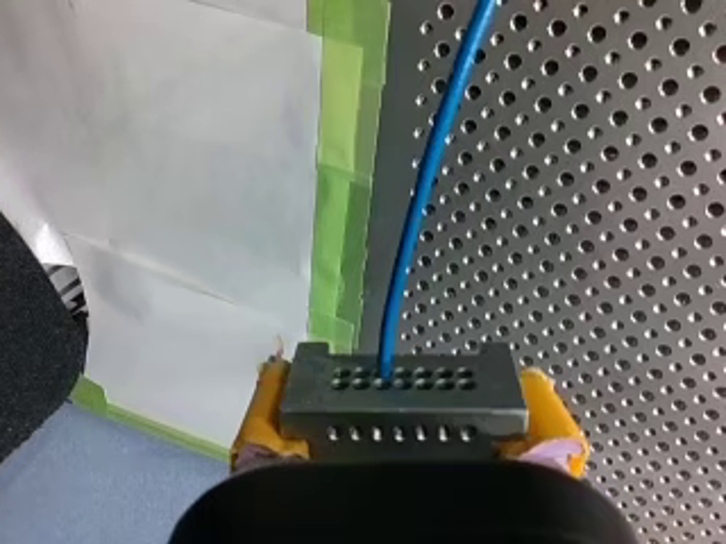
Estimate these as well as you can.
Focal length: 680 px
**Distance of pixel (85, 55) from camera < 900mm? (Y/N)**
Y

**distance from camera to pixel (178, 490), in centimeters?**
78.9cm

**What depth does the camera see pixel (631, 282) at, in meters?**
0.405m

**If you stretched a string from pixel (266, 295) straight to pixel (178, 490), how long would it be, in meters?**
0.360m

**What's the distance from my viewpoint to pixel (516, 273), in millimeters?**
435mm

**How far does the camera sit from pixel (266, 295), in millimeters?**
550mm

